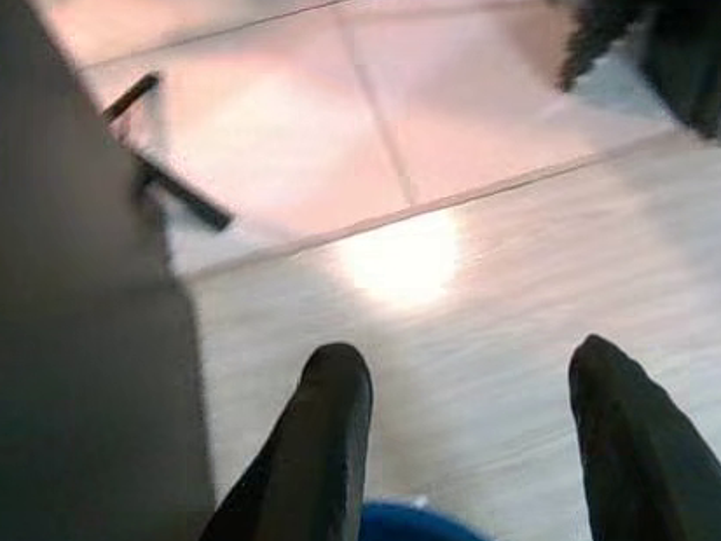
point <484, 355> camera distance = 82 cm
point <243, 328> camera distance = 87 cm
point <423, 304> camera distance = 86 cm
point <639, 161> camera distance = 93 cm
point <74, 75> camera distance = 73 cm
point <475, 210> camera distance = 92 cm
